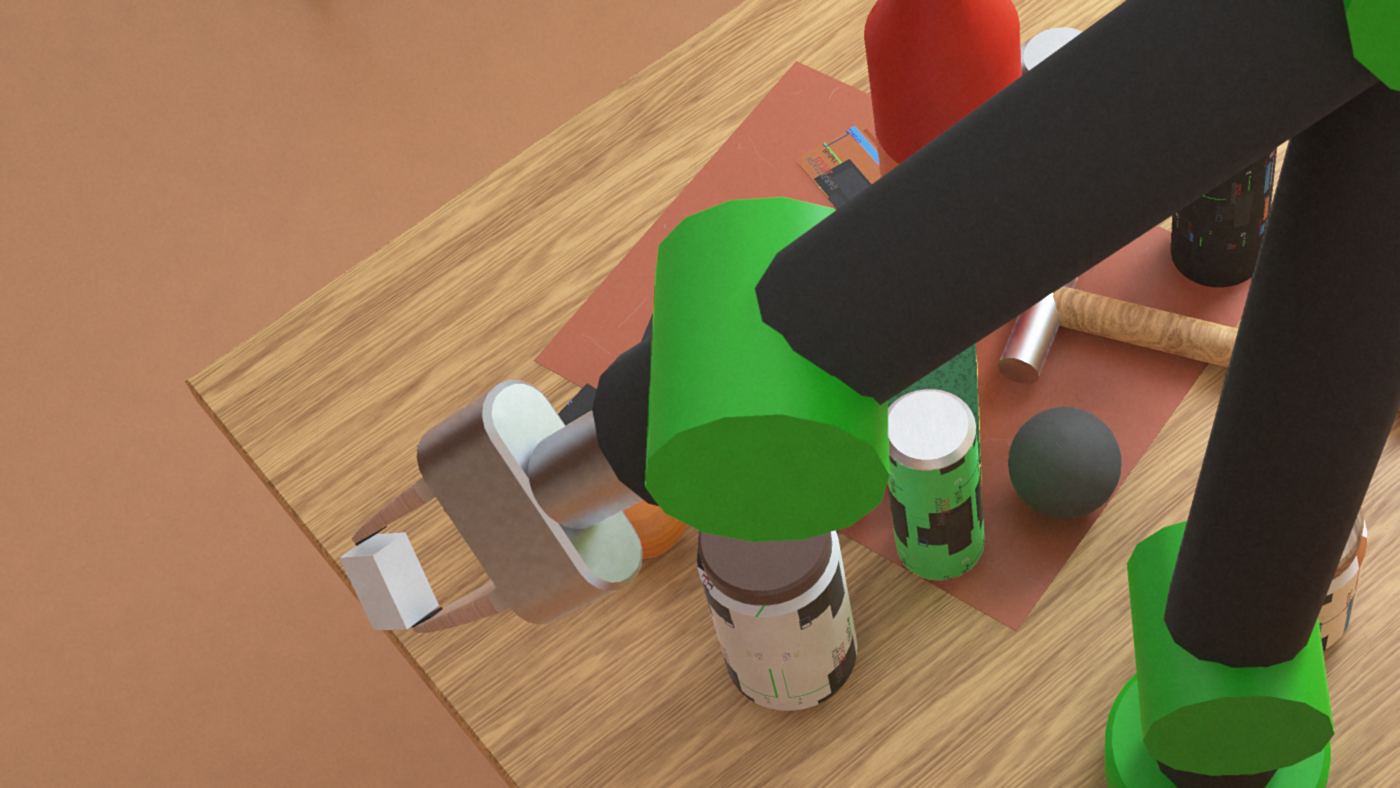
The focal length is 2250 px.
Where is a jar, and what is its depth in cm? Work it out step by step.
Location: (780, 616)
Edge pixels: (715, 626), (849, 602)
Span in pixels = √((849 - 715)² + (626 - 602)²) = 136 px
Real span ≈ 7.6 cm
Depth = focal length × real span / span in pixels = 2250 × 7.6 / 136 = 125.7 cm
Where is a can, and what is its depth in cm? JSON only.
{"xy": [935, 484], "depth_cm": 124.9}
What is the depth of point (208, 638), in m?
2.34
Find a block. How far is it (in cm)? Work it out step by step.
Location: (389, 581)
Edge pixels: (370, 539), (410, 626)
Span in pixels = √((410 - 370)² + (626 - 539)²) = 96 px
Real span ≈ 4.6 cm
Depth = focal length × real span / span in pixels = 2250 × 4.6 / 96 = 107.8 cm
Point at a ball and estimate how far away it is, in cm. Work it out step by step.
Location: (1064, 462)
Edge pixels: (1008, 463), (1120, 463)
Span in pixels = 1120 - 1008 = 112 px
Real span ≈ 6.5 cm
Depth = focal length × real span / span in pixels = 2250 × 6.5 / 112 = 130.6 cm
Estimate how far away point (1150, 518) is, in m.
1.35
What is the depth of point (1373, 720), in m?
1.26
